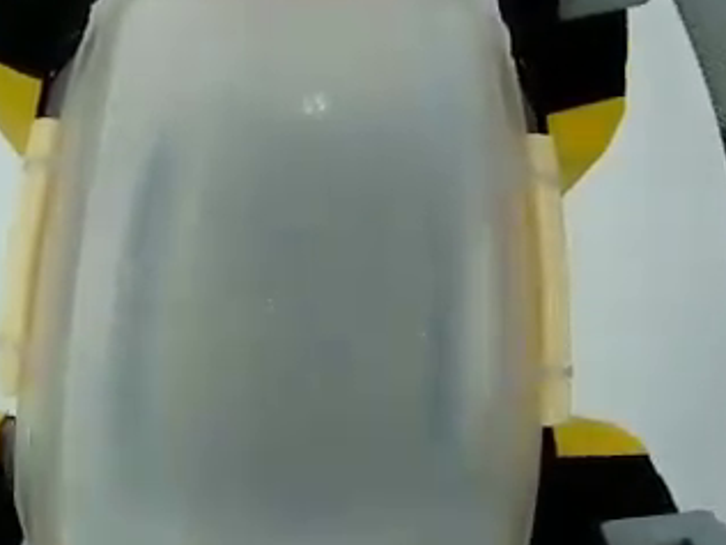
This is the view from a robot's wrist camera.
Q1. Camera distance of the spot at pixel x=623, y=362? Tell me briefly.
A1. Roughly 6.7 inches.

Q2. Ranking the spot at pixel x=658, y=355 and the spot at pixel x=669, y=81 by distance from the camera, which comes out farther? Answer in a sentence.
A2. The spot at pixel x=669, y=81 is further.

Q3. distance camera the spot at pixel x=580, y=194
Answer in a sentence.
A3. It's about 7.2 inches away.

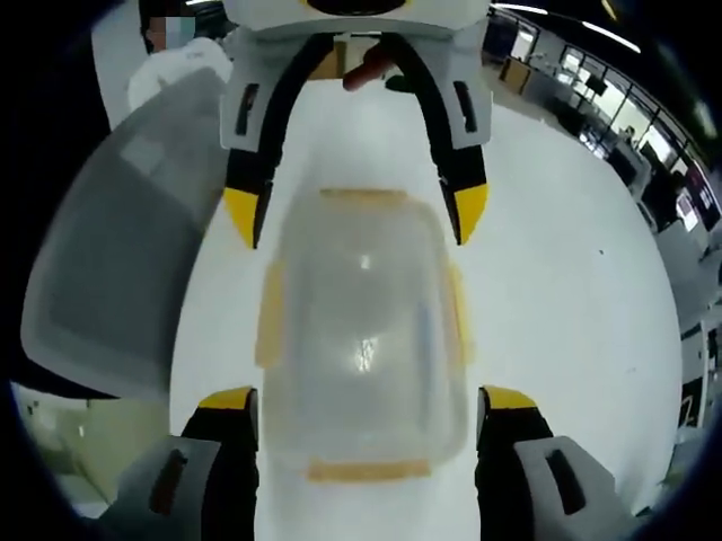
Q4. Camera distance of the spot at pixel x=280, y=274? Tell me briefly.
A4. Roughly 8.5 inches.

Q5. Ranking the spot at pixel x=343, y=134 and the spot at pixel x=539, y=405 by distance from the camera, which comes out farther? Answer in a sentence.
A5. The spot at pixel x=343, y=134 is further.

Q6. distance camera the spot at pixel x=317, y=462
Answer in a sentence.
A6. It's about 5.8 inches away.

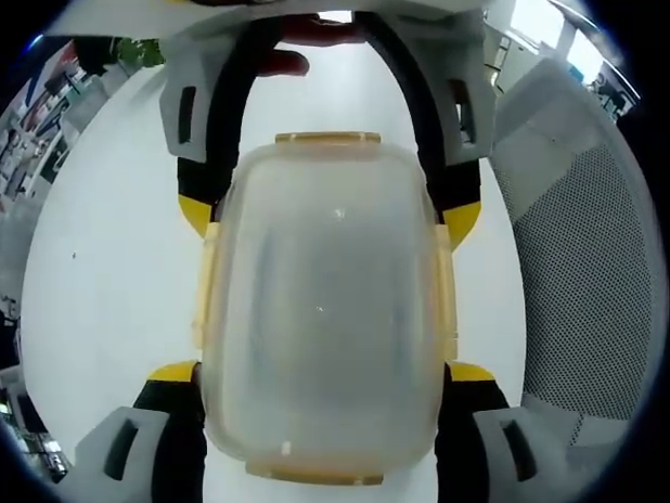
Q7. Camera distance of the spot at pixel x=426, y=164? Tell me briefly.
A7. Roughly 3.3 inches.

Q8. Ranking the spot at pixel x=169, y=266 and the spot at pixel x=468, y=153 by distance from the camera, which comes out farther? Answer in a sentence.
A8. The spot at pixel x=169, y=266 is further.

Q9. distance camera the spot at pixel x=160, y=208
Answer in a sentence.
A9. It's about 7.9 inches away.

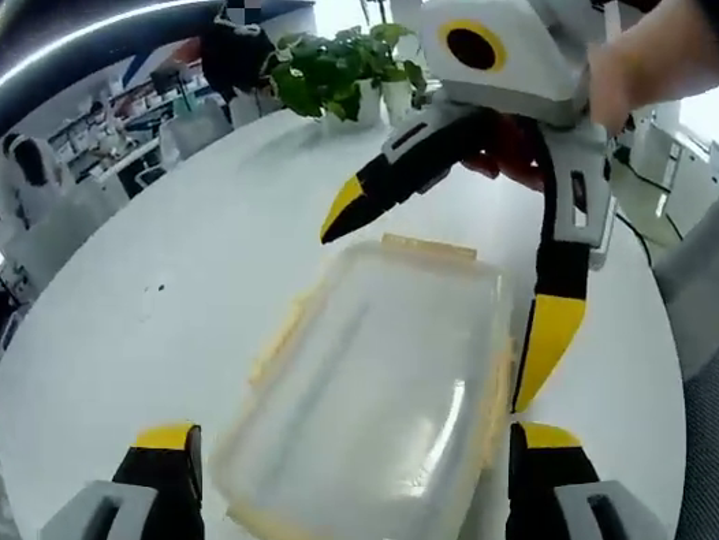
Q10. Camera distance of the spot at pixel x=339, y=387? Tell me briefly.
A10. Roughly 7.6 inches.

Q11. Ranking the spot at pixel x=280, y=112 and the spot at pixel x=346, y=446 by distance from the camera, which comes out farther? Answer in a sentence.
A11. The spot at pixel x=280, y=112 is further.

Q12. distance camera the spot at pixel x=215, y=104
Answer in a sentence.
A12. It's about 85.4 inches away.

